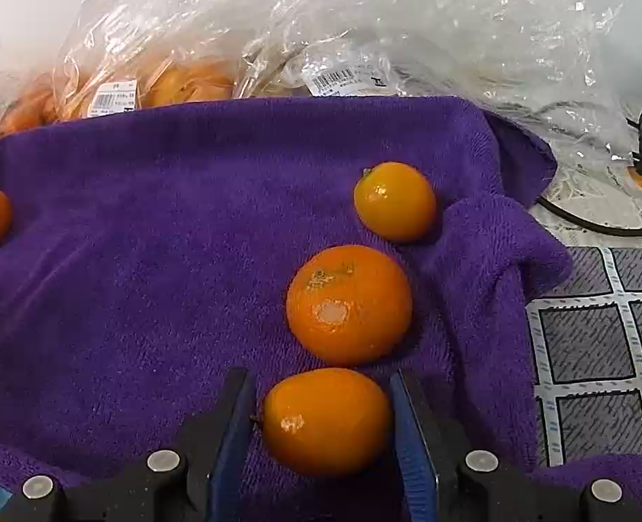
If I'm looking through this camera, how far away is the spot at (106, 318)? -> Estimated at 16.7 cm.
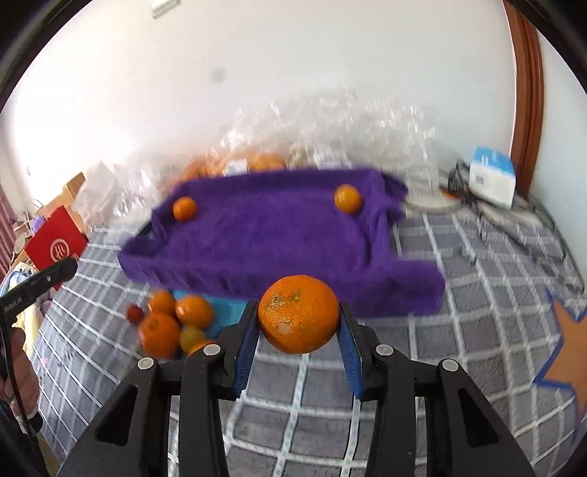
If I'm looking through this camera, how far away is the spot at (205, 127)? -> Estimated at 45.8 cm.
